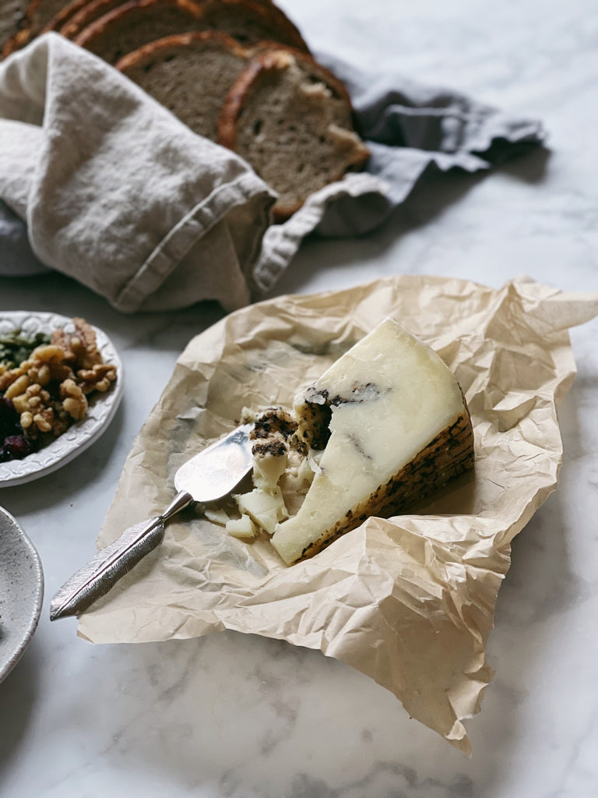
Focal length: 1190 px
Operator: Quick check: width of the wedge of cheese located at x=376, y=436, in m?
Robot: about 0.072 m
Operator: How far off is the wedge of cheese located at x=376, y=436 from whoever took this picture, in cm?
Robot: about 51.8 cm
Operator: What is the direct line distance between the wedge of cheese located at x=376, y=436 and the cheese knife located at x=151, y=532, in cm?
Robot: about 10.6 cm
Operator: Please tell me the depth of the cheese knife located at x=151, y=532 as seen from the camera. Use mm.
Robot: about 509 mm
